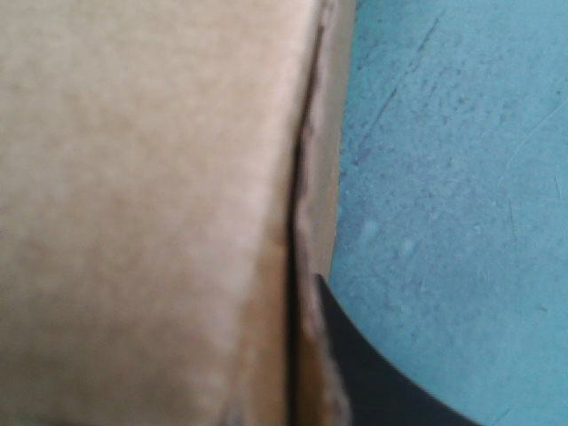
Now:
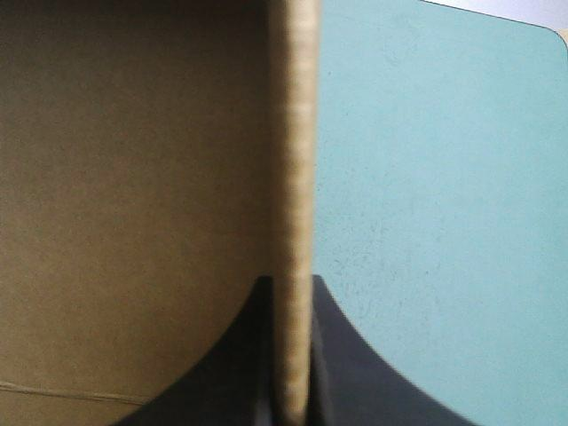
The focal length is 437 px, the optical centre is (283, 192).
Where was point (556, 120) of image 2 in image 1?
out of view
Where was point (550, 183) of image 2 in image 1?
out of view
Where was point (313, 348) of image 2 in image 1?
on the gripper
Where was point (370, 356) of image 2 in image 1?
on the gripper
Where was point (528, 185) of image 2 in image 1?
out of view
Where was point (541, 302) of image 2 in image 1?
out of view
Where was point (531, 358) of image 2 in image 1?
out of view
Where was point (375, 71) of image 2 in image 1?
out of view
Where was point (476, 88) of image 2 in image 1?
out of view
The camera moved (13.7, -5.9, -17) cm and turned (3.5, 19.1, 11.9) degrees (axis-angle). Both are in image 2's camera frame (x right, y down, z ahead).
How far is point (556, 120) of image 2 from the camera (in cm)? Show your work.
Same point in image 1: out of view, so can't triangulate
Depth ≈ 53.5 cm
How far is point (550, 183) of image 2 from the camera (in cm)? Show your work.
Same point in image 1: out of view, so can't triangulate
Depth ≈ 50.6 cm
